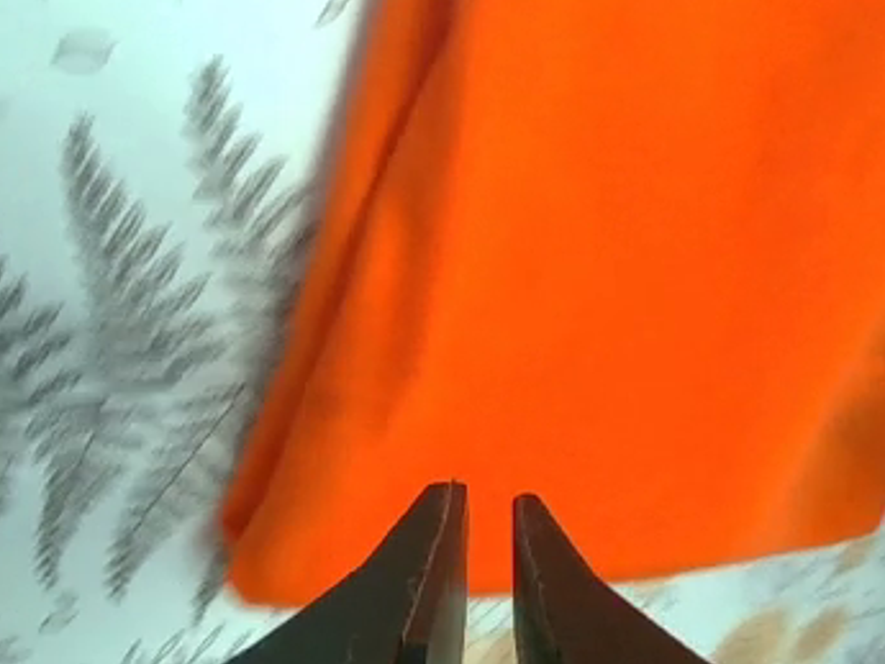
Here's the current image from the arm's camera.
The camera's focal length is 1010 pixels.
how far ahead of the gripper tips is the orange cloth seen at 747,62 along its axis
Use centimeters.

8.1

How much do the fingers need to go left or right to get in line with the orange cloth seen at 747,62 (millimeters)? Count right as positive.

+48

